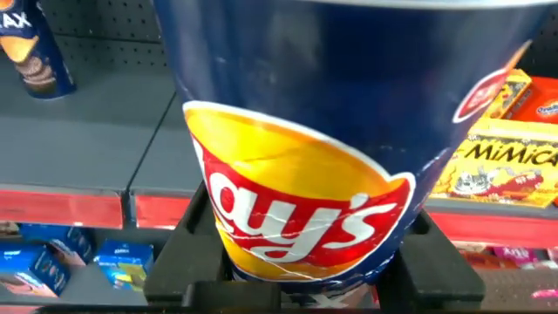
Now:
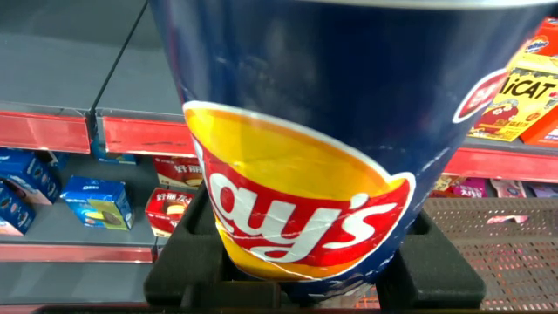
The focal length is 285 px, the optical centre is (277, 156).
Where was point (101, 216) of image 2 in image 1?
[129, 279]
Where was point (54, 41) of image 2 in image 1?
[101, 127]
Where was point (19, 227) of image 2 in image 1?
[55, 288]
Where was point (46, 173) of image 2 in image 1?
[83, 236]
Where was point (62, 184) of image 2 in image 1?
[96, 246]
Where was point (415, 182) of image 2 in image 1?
on the gripper
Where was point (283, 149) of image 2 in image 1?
moved
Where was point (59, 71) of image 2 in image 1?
[102, 155]
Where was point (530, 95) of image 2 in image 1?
[553, 164]
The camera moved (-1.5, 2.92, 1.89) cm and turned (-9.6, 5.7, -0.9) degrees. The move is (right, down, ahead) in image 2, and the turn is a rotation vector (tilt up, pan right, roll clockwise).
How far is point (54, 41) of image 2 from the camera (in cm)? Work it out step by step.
Match in image 1: (101, 127)
Lens distortion: small
Without the rotation = (101, 127) rotated by (9.6, -5.7, 0.9) degrees = (53, 70)
Shift in y = 70 - 41 = 29 px
Pixels from centre = 70 - 156 = -86 px
Depth = (focal length * move down - pixels from centre * move ahead) / shift = (285 * 2.92 - (-86) * 1.89) / 29 = (832.2 - (-162.54)) / 29 = 994.74 / 29 = 34.3 cm
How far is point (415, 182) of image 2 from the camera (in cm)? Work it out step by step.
Match in image 1: it moves with the camera, so can't triangulate
Depth: about 5.5 cm
